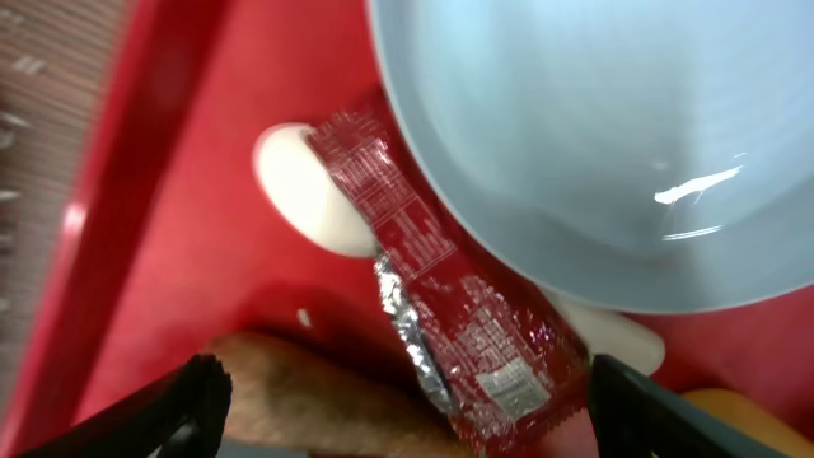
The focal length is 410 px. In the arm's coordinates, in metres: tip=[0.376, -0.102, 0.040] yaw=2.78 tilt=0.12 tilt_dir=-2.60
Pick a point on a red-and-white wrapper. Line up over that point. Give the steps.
Red-and-white wrapper: at (444, 305)
Spot straight below the gripper: (396, 309)
Error right in the image ~ 0.014 m
Error up in the image ~ 0.001 m
Image right, in the arm's axes = (cos(yaw), sin(yaw)) = (cos(2.78), sin(2.78)) = (-0.935, 0.354)
Image up, in the arm's axes = (-sin(yaw), cos(yaw)) = (-0.354, -0.935)
Move = error right * image right + error up * image up = 0.014 * (-0.935, 0.354) + 0.001 * (-0.354, -0.935) = (-0.013, 0.004) m
Target = tip + move = (0.376, -0.102) + (-0.013, 0.004) = (0.363, -0.098) m
Distance to move = sqrt((-0.013)**2 + 0.004**2) = 0.014 m
Lined up before moving (within 0.02 m)? 0.014 < 0.02, so yes
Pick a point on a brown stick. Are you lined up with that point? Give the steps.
Brown stick: at (318, 395)
Spot straight below the gripper: (396, 309)
Error right in the image ~ -0.025 m
Error up in the image ~ -0.032 m
Image right, in the arm's axes = (cos(yaw), sin(yaw)) = (cos(2.78), sin(2.78)) = (-0.935, 0.354)
Image up, in the arm's axes = (-sin(yaw), cos(yaw)) = (-0.354, -0.935)
Move = error right * image right + error up * image up = -0.025 * (-0.935, 0.354) + (-0.032) * (-0.354, -0.935) = (0.035, 0.021) m
Target = tip + move = (0.376, -0.102) + (0.035, 0.021) = (0.411, -0.081) m
Distance to move = sqrt(0.035**2 + 0.021**2) = 0.041 m
Lined up (within 0.02 m)? 0.041 >= 0.02, so no
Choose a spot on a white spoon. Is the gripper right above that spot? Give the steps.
White spoon: at (312, 202)
Spot straight below the gripper: (396, 309)
Error right in the image ~ -0.025 m
Error up in the image ~ 0.029 m
Image right, in the arm's axes = (cos(yaw), sin(yaw)) = (cos(2.78), sin(2.78)) = (-0.935, 0.354)
Image up, in the arm's axes = (-sin(yaw), cos(yaw)) = (-0.354, -0.935)
Move = error right * image right + error up * image up = -0.025 * (-0.935, 0.354) + 0.029 * (-0.354, -0.935) = (0.013, -0.036) m
Target = tip + move = (0.376, -0.102) + (0.013, -0.036) = (0.389, -0.138) m
Distance to move = sqrt(0.013**2 + (-0.036)**2) = 0.038 m
Lined up (within 0.02 m)? 0.038 >= 0.02, so no
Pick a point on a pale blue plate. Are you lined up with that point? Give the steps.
Pale blue plate: at (598, 140)
Spot straight below the gripper: (396, 309)
Error right in the image ~ 0.061 m
Error up in the image ~ 0.047 m
Image right, in the arm's axes = (cos(yaw), sin(yaw)) = (cos(2.78), sin(2.78)) = (-0.935, 0.354)
Image up, in the arm's axes = (-sin(yaw), cos(yaw)) = (-0.354, -0.935)
Move = error right * image right + error up * image up = 0.061 * (-0.935, 0.354) + 0.047 * (-0.354, -0.935) = (-0.074, -0.022) m
Target = tip + move = (0.376, -0.102) + (-0.074, -0.022) = (0.302, -0.124) m
Distance to move = sqrt((-0.074)**2 + (-0.022)**2) = 0.077 m
Lined up (within 0.02 m)? 0.077 >= 0.02, so no
